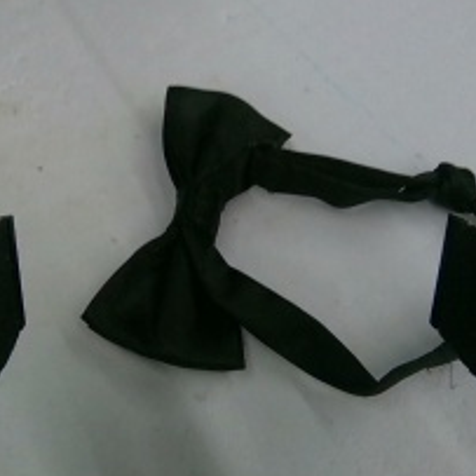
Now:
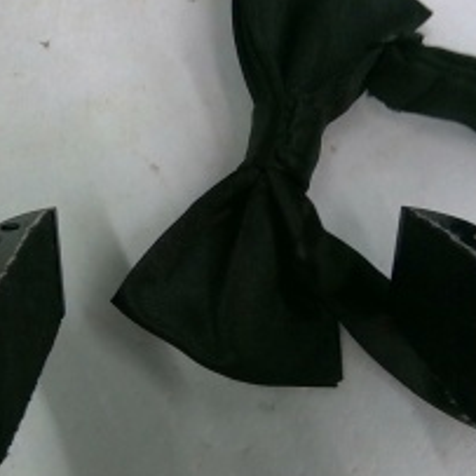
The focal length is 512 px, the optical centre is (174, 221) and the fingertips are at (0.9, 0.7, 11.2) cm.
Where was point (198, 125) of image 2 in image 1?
[144, 212]
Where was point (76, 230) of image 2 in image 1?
[60, 281]
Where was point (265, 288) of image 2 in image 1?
[186, 302]
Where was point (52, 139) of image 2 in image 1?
[43, 226]
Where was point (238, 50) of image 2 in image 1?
[166, 161]
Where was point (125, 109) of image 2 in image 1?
[94, 205]
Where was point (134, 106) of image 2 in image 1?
[100, 203]
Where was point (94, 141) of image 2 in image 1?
[72, 226]
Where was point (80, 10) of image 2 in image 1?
[63, 146]
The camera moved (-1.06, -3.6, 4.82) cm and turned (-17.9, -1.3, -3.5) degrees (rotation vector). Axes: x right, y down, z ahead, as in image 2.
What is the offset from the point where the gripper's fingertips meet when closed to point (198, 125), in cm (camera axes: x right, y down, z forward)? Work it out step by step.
In image 1: (144, 212)
Lens distortion: small
With the camera's turn undone = (144, 212) rotated by (17.9, 1.3, 3.5) degrees = (160, 44)
Shift in y = 44 - 125 = -81 px
Pixels from centre = 44 - 221 = -177 px
Depth = (focal length · move down - pixels from centre · move ahead) / shift = (512 · (-3.6) - (-177) · 4.82) / (-81) = (-1843.2 - (-853.14)) / (-81) = -990.06 / (-81) = 12.2 cm
Right of the camera = (x - centre x) · depth / focal length = (198 - 174) · 12.2 / 512 = 0.6 cm
Down from the camera = (y - centre y) · depth / focal length = (125 - 221) · 12.2 / 512 = -2.3 cm
Offset = (right, down, depth) - fingertips = (0.6, -2.3, 12.2) - (0.9, 0.7, 11.2) = (-0.3, -3.0, 1.0) cm
If I closed now, would that point be between the fingertips? no
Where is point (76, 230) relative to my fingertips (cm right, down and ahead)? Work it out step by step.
In image 1: (60, 281)
Lens distortion: small
With the camera's turn undone = (60, 281) rotated by (17.9, 1.3, 3.5) degrees = (72, 113)
Shift in y = 113 - 230 = -117 px
Pixels from centre = 113 - 221 = -108 px
Depth = (focal length · move down - pixels from centre · move ahead) / shift = (512 · (-3.6) - (-108) · 4.82) / (-117) = (-1843.2 - (-520.56)) / (-117) = -1322.64 / (-117) = 11.3 cm
Right of the camera = (x - centre x) · depth / focal length = (76 - 174) · 11.3 / 512 = -2.2 cm
Down from the camera = (y - centre y) · depth / focal length = (230 - 221) · 11.3 / 512 = 0.2 cm
Offset = (right, down, depth) - fingertips = (-2.2, 0.2, 11.3) - (0.9, 0.7, 11.2) = (-3.1, -0.5, 0.1) cm
If I closed now, would that point be between the fingertips? maybe
